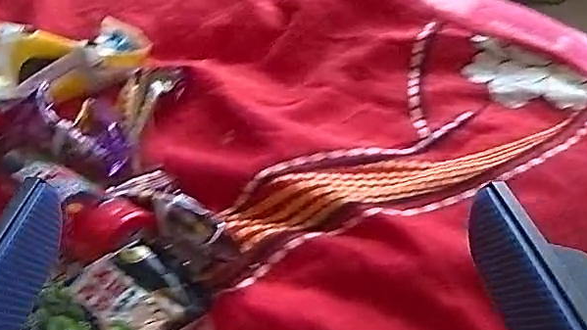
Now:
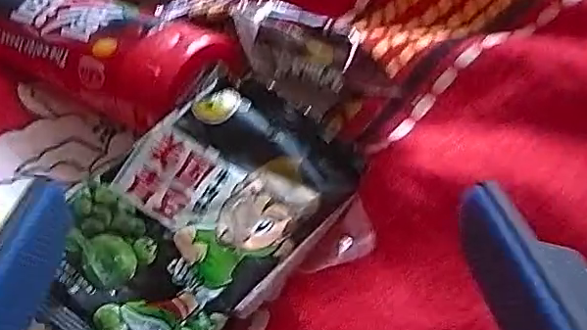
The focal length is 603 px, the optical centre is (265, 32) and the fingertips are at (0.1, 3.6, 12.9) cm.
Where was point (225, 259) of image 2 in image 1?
out of view
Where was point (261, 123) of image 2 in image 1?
[159, 266]
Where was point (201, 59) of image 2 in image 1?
[131, 224]
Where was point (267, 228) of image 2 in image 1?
[153, 323]
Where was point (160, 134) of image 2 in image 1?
[100, 264]
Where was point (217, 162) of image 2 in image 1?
[130, 284]
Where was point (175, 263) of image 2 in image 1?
out of view
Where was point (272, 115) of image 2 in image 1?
[167, 262]
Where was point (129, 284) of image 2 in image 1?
out of view
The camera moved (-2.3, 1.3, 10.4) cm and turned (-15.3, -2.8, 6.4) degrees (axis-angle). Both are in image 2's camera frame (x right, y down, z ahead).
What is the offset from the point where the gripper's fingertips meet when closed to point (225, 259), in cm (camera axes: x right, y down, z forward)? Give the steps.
Same point in image 1: out of view, so can't triangulate
Estimated depth ≈ 12.0 cm
Right of the camera ≈ -0.8 cm
Down from the camera ≈ 4.8 cm
Offset = (right, down, depth) − fingertips = (-0.8, 4.8, 12.0) − (0.1, 3.6, 12.9) = (-0.9, 1.2, -0.9) cm
Between the fingers? yes
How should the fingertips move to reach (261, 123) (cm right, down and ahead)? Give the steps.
Same point in image 1: (159, 266)
Lens distortion: too large to triangulate
Estimated depth ≈ 13.8 cm
Right of the camera = (x − centre x) × depth / focal length = (261 − 265) × 13.8 / 603 = -0.1 cm
Down from the camera = (y − centre y) × depth / focal length = (123 − 32) × 13.8 / 603 = 2.1 cm
Offset = (right, down, depth) − fingertips = (-0.1, 2.1, 13.8) − (0.1, 3.6, 12.9) = (-0.2, -1.5, 0.9) cm
Between the fingers? maybe
